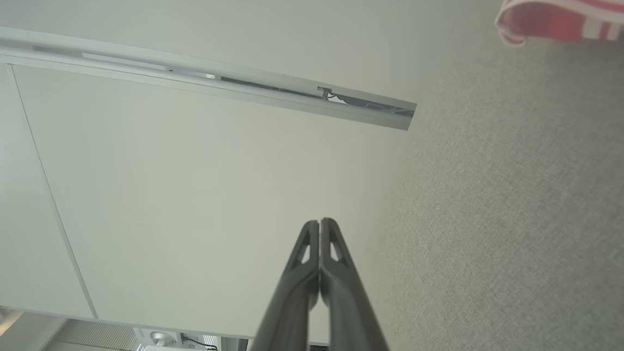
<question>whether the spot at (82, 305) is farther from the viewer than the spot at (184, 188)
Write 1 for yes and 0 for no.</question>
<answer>1</answer>
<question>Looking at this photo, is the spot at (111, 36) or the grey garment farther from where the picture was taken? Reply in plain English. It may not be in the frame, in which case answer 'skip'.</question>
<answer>skip</answer>
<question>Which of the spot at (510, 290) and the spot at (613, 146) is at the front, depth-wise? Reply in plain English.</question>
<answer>The spot at (613, 146) sits closer.</answer>
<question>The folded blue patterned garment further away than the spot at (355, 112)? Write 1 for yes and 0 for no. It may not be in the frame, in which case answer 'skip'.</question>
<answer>skip</answer>
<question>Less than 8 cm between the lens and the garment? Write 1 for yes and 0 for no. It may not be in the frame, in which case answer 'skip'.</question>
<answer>0</answer>
